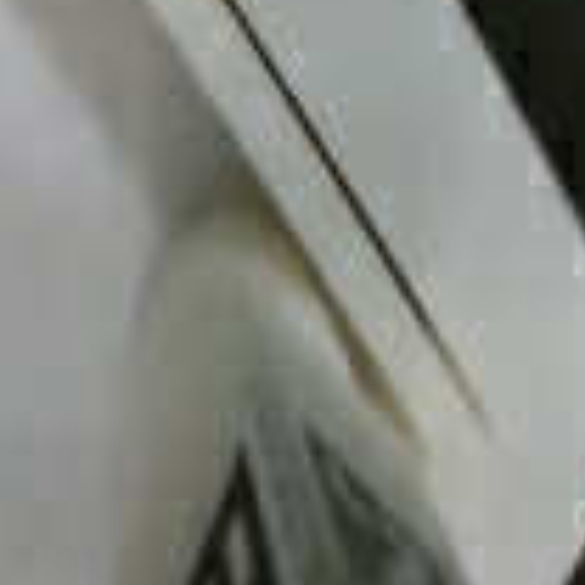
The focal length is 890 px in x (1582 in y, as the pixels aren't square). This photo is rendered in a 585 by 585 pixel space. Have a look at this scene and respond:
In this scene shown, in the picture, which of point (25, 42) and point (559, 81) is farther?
point (559, 81)

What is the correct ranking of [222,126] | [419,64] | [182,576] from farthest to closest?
[222,126], [419,64], [182,576]

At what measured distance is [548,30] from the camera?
15.5 centimetres

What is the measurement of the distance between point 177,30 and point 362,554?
4.9 cm

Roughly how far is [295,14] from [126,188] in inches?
1.51

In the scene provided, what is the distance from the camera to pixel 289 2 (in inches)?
4.55

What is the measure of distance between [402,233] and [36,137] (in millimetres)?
57

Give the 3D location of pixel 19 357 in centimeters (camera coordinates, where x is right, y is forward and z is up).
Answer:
(-4.4, 14.2, -0.6)

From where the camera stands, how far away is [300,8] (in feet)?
0.38

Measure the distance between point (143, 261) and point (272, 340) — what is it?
4.1cm

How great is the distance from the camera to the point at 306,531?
0.08 metres

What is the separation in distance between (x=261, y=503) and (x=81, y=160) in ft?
0.21

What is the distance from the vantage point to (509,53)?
0.506 feet

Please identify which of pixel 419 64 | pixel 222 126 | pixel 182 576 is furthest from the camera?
pixel 222 126

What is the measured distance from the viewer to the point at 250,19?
0.377ft

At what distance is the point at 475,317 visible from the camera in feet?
0.43

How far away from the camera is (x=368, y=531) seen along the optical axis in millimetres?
90

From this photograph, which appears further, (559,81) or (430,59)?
(559,81)

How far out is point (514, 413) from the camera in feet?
0.44

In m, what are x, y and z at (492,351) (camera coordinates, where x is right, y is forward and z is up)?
(0.029, 0.131, -0.005)

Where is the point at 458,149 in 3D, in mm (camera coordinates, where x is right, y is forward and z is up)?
(23, 125, 11)

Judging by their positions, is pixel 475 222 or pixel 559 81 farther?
pixel 559 81
